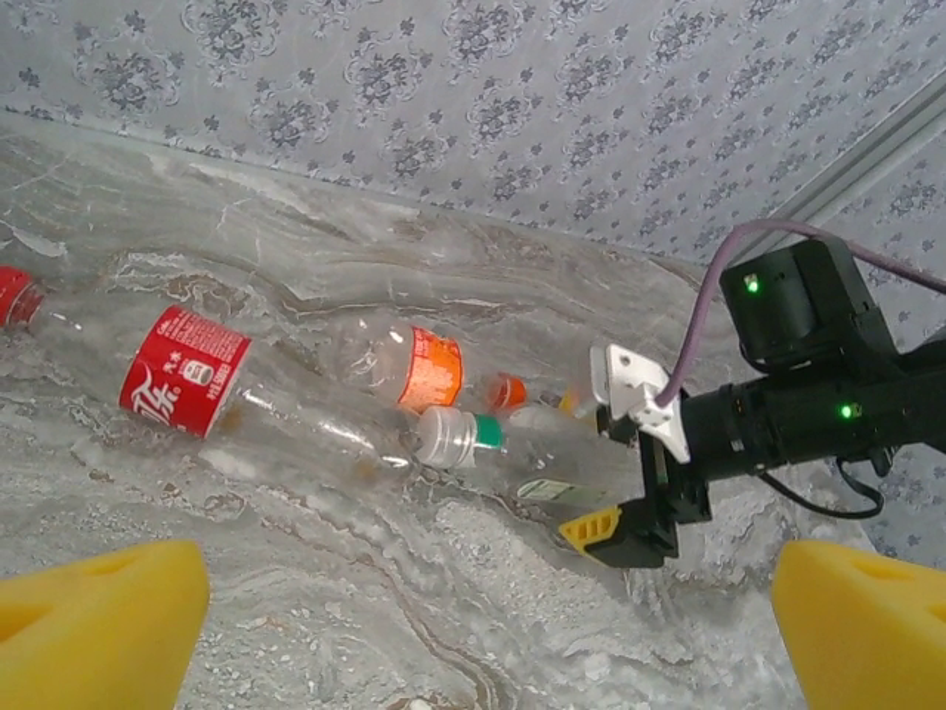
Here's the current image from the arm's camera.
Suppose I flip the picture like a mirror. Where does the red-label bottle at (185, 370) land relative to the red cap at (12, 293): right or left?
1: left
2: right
1
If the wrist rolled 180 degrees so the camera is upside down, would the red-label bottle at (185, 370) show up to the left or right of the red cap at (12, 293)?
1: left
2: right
1
